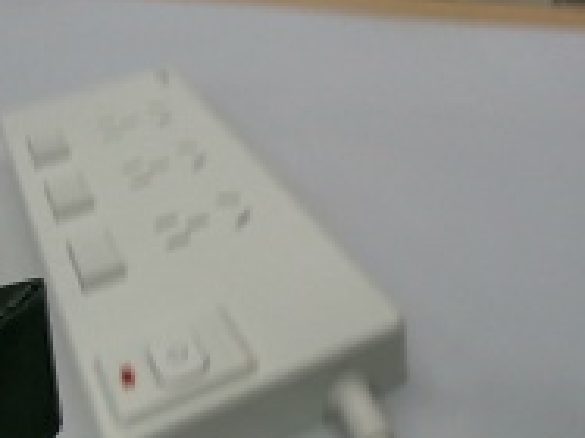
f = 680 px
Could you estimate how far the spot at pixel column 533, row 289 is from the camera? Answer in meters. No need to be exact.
0.23
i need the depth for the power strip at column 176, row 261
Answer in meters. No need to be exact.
0.22
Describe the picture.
A blurry close-up shows a white power strip with sockets and switches lying on a pale surface, with a dark object at the left edge.
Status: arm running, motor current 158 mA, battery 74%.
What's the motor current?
The motor current is 158 mA.
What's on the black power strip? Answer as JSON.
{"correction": "the power strip is white, not black", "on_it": ["sockets", "switches", "a small red light"]}
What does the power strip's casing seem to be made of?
It seems to be made of plastic.
